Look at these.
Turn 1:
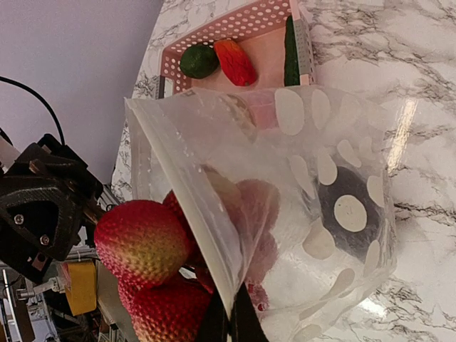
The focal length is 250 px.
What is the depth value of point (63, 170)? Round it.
10 cm
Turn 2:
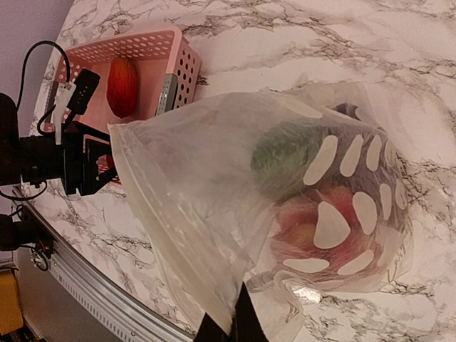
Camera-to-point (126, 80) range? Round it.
35 cm
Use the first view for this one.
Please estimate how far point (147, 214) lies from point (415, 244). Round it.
32 cm
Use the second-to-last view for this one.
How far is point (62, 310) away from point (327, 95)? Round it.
385 cm
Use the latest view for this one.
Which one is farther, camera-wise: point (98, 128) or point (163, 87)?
point (98, 128)
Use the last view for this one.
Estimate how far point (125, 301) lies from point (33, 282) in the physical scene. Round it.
45 cm
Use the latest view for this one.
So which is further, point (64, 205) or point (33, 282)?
point (33, 282)
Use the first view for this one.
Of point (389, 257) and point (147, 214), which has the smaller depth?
point (147, 214)
